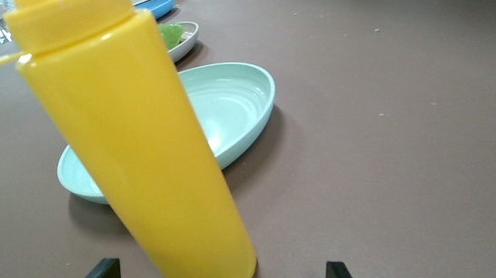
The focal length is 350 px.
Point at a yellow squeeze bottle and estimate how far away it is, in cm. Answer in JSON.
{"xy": [96, 63], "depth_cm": 10.2}
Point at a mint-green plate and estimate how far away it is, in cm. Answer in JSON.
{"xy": [232, 94], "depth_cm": 35.1}
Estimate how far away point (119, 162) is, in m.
0.12
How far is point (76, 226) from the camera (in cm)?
26.2
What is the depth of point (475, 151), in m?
0.20
